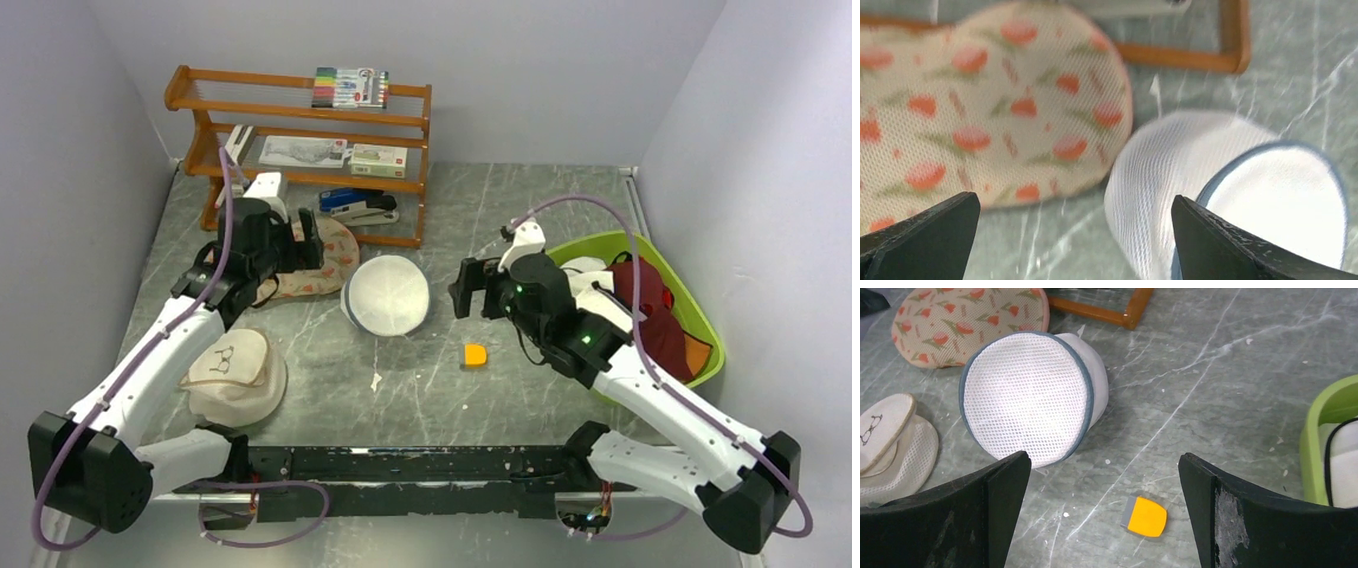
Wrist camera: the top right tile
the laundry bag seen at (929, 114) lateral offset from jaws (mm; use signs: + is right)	-120
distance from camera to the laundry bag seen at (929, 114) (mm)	279
